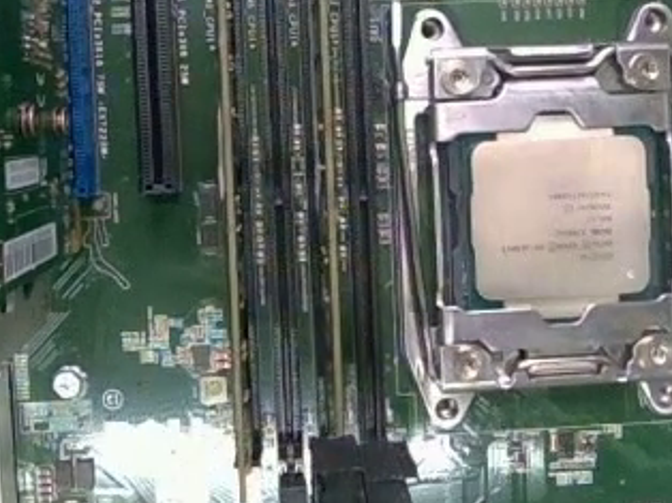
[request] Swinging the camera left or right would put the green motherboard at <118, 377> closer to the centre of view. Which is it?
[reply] left
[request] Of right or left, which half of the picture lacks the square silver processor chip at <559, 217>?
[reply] left
